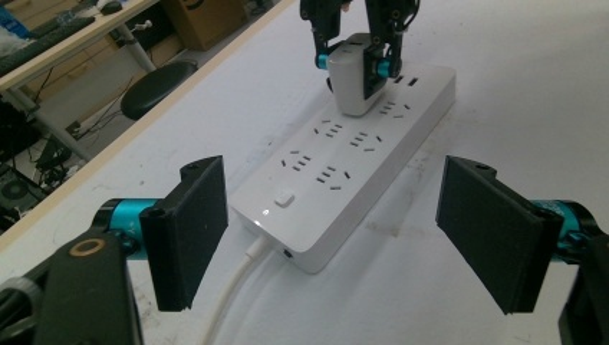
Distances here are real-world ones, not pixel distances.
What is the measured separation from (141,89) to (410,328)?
1.24 meters

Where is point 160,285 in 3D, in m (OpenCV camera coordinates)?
(-0.035, 0.027, 0.075)

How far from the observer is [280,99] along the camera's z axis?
376 mm

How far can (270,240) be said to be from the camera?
8.65 inches

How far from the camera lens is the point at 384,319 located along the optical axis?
0.596ft

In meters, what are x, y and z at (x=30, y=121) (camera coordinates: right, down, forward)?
(-1.862, -0.348, 2.102)

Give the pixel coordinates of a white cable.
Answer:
(226, 293)

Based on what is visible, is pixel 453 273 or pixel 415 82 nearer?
pixel 453 273

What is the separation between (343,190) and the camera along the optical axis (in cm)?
21.7

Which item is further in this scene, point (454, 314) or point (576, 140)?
point (576, 140)

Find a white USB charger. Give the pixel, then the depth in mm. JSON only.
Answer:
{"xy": [352, 82], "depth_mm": 244}

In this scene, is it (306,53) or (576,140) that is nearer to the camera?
(576,140)

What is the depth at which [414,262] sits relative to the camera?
19.9cm

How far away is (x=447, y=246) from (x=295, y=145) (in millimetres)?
138

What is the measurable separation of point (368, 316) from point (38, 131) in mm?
2711

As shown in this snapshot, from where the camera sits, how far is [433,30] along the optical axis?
0.39 m

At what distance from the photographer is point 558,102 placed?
0.26 metres

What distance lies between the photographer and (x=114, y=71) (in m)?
1.67

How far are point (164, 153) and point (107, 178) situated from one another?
0.07m

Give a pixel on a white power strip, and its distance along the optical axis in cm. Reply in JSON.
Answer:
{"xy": [345, 163], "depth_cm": 23.4}
